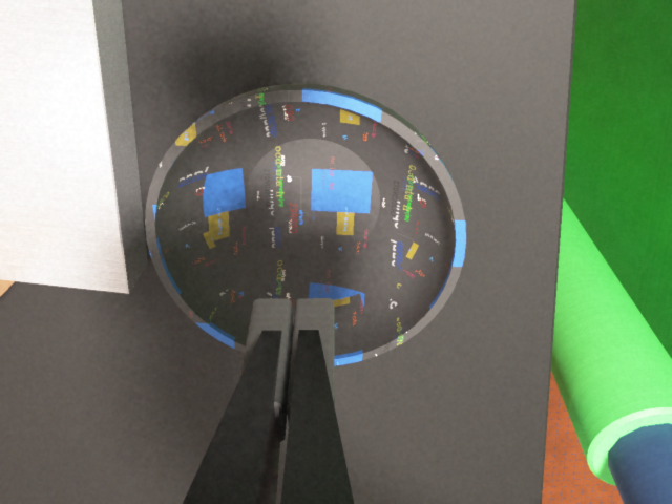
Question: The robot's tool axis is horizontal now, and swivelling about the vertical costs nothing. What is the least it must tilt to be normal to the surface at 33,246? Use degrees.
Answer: 90°

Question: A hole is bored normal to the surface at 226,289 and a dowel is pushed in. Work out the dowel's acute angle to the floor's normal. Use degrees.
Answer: 59°

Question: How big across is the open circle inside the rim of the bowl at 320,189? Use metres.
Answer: 0.150 metres

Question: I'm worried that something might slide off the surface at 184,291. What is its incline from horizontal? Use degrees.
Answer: 85°

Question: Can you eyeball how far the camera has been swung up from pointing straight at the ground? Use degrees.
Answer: 32°

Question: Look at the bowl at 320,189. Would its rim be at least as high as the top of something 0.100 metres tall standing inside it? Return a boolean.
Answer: False

